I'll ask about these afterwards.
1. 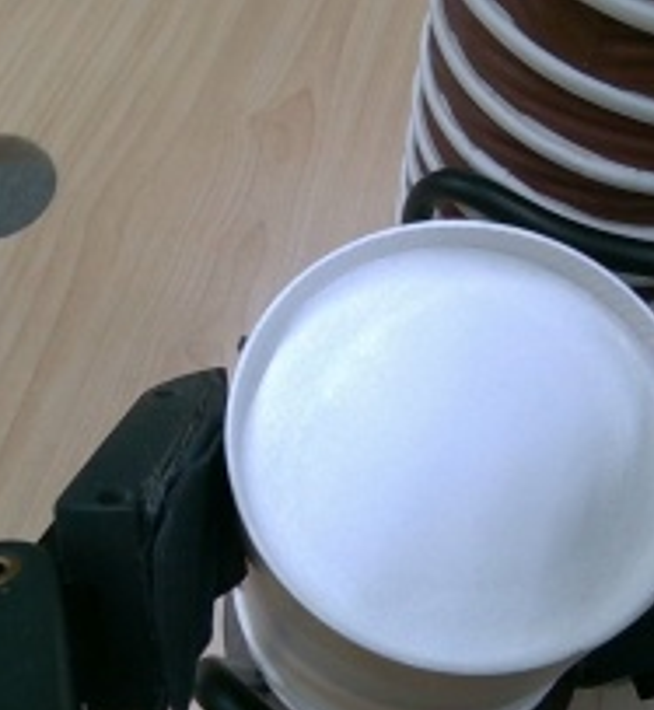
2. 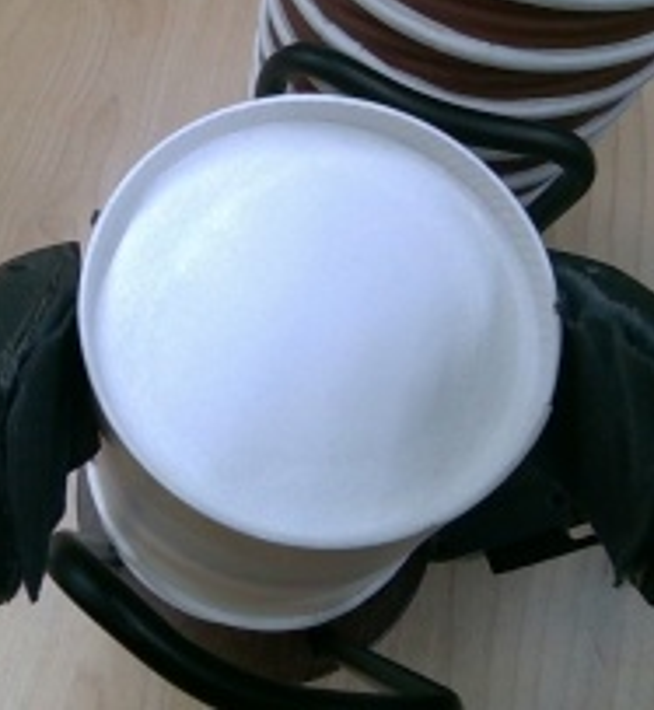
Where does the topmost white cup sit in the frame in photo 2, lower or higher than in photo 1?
higher
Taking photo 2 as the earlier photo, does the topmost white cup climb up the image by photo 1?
no
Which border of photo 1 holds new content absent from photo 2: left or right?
left
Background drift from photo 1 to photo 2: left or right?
left
